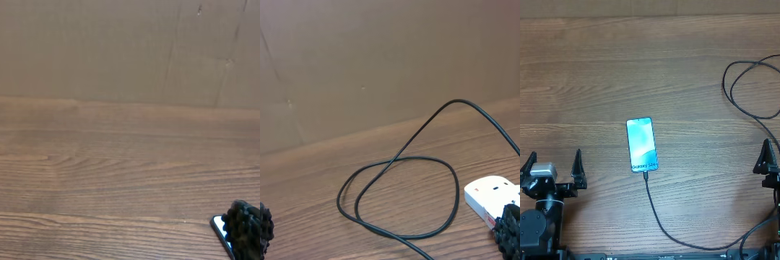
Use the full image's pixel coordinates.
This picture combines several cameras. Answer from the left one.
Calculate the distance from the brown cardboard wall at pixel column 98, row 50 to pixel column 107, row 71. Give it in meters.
About 0.056 m.
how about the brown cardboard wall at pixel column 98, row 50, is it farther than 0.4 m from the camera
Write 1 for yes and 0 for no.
1
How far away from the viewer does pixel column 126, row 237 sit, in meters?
About 0.277 m.
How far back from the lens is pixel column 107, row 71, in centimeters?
About 59.1 cm.
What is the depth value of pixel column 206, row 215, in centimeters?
About 32.5 cm.
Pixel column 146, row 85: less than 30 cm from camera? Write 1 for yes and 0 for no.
0
